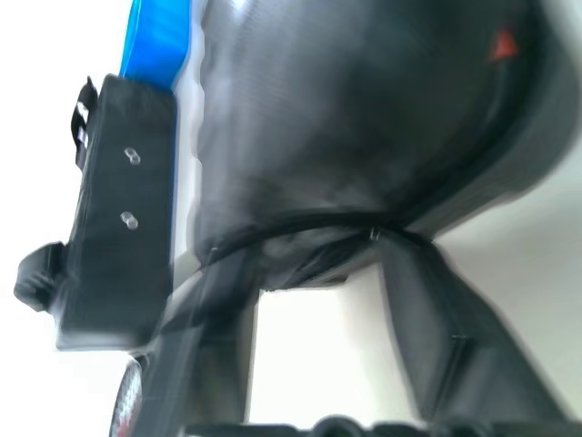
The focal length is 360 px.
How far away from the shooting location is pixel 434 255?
8.0 cm

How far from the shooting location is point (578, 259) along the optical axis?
8.0 centimetres

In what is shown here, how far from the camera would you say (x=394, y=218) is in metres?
0.090

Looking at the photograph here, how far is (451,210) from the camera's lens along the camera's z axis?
0.088 meters

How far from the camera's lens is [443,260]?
0.258ft

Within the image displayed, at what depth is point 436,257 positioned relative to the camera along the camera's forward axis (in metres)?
0.080

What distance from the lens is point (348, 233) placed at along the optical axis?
0.095 metres

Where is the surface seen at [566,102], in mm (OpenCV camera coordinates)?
(71, -31, 91)

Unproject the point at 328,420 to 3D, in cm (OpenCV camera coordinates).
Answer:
(0.6, 3.3, 5.9)

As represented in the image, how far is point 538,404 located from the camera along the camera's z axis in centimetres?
6.3

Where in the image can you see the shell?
[382, 117]
